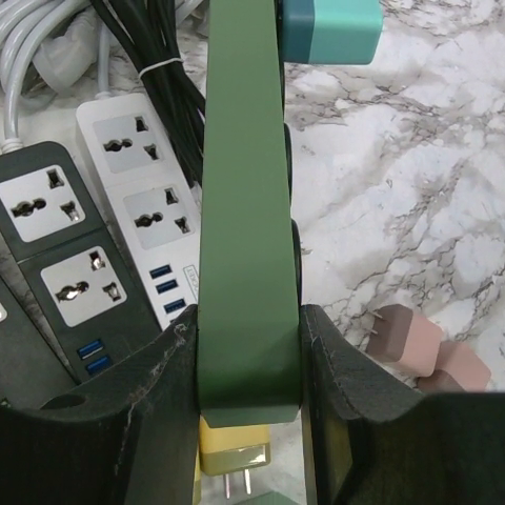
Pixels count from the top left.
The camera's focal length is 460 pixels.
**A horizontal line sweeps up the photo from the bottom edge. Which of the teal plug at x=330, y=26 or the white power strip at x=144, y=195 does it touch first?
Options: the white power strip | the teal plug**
the white power strip

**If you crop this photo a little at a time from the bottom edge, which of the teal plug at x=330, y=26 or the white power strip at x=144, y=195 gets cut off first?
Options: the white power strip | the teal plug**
the white power strip

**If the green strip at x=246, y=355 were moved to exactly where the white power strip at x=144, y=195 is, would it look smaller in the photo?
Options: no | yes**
yes

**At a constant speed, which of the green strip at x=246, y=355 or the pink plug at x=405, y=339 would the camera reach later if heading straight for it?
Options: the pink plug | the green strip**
the pink plug

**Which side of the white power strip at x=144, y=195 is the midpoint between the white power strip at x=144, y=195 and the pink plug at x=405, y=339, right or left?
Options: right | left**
right

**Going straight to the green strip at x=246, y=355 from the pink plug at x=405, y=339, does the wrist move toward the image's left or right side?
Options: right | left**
left

